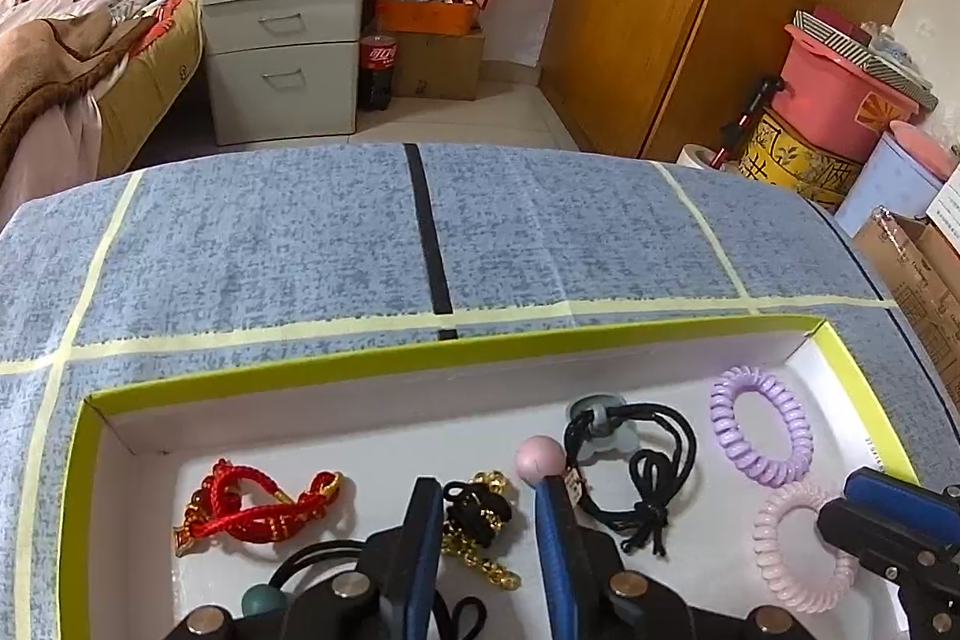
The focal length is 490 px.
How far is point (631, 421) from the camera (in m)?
0.159
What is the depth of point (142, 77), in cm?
60.9
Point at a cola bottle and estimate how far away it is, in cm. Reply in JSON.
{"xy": [378, 70], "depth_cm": 112.1}
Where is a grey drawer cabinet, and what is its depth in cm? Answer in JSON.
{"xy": [282, 38], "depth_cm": 86.1}
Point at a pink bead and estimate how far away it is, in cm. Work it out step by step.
Position in the image: (539, 460)
Opposite edges: (514, 467), (564, 451)
Size in the image = √((564 − 514)² + (467 − 451)²) = 52 px
True size ≈ 1.5 cm
Depth = focal length × true size ÷ size in the image = 490 × 1.5 ÷ 52 = 14.1 cm
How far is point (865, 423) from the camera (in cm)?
15.9
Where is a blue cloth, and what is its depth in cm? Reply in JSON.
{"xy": [258, 243], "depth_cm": 18.4}
